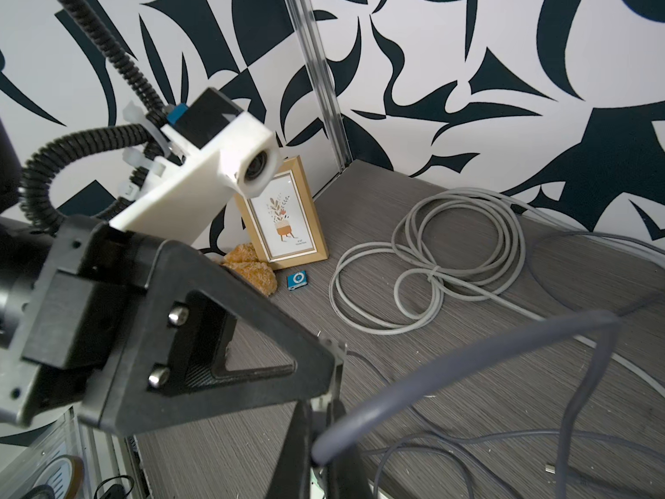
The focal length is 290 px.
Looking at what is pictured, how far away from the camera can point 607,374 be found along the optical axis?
357 mm

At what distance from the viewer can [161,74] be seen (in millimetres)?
459

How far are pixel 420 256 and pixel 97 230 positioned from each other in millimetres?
459

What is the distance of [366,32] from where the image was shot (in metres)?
0.516

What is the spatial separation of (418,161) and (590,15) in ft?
1.079

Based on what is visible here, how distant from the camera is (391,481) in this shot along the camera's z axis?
14.03 inches

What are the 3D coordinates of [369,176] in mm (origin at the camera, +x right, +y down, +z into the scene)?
(85, -161, 693)

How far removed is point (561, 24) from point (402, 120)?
0.278 metres

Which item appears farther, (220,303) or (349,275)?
(349,275)

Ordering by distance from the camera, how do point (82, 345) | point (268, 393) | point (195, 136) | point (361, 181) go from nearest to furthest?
point (82, 345) < point (268, 393) < point (195, 136) < point (361, 181)

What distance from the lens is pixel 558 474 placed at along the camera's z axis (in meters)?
0.320

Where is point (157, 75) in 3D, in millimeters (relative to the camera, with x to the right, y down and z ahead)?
(-281, -261, 456)

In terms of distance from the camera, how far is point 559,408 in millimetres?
352

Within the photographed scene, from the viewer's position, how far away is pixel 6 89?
1.160ft

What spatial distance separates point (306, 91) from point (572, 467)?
715mm

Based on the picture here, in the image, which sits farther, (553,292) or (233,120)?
(553,292)

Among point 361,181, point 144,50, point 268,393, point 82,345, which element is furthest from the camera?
point 361,181

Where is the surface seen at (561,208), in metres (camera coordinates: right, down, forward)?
(0.368, -0.061, 0.483)

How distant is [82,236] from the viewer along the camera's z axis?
0.088 metres

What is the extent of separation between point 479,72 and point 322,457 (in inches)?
20.23

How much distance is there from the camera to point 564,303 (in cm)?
41.4

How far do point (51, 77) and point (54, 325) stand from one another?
480mm
